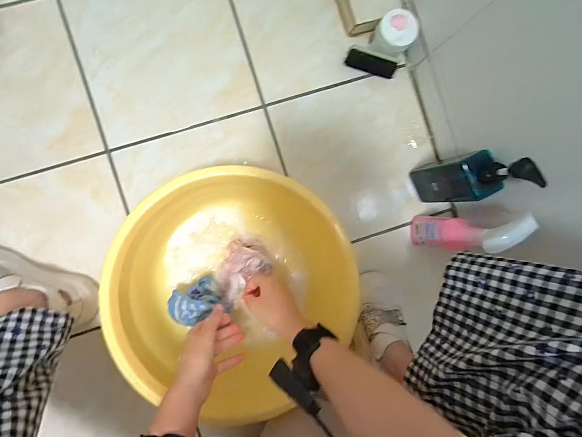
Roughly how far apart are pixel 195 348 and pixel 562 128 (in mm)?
538

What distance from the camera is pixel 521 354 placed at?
1.056ft

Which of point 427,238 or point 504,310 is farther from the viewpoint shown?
point 427,238

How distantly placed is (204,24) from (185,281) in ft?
1.594

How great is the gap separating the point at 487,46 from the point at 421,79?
0.546 ft

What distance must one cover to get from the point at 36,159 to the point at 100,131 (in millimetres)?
121

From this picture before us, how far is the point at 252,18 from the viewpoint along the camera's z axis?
58.5 centimetres

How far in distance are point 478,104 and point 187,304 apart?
1.890 ft

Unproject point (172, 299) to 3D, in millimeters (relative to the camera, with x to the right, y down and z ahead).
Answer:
(-207, 139, 530)

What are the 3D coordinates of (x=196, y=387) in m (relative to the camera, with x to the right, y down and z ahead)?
(-0.114, 0.200, 0.371)

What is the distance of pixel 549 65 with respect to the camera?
1.290 ft

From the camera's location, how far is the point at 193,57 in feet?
1.866

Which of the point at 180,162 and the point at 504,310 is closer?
the point at 504,310

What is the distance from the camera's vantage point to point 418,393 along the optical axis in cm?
43.7

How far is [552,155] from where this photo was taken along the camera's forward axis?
429mm

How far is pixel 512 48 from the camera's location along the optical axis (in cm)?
42.8

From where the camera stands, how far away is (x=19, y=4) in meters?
0.516

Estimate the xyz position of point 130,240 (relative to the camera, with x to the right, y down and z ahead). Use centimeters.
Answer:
(-23.5, 3.2, 43.6)

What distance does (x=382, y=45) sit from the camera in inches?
22.73

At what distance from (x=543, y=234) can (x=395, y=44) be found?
0.388 m
